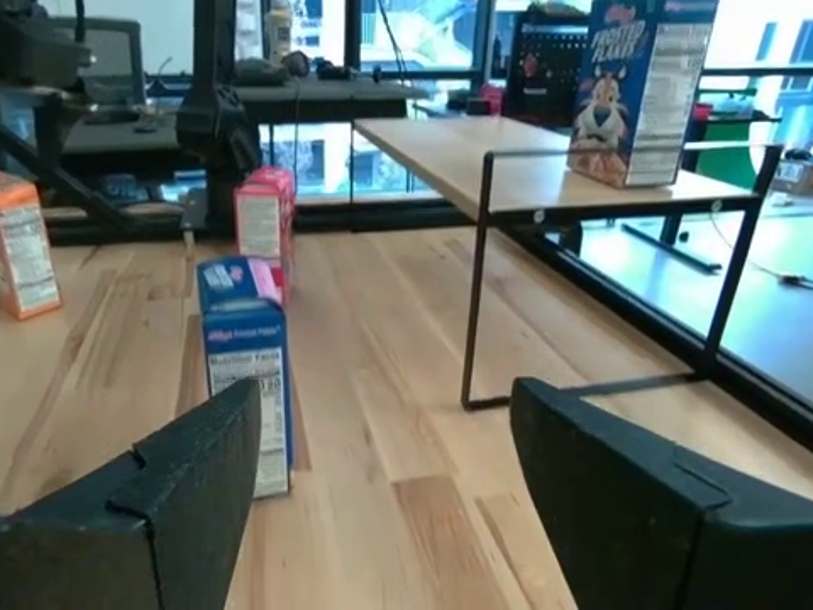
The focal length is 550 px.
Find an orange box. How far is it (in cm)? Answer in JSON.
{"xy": [0, 200], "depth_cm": 47.1}
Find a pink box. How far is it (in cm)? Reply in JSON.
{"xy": [268, 188], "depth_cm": 47.6}
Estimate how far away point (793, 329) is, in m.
2.31
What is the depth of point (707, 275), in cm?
285.7
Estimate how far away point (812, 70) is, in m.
4.09
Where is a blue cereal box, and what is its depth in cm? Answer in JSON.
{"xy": [644, 56], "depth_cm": 34.3}
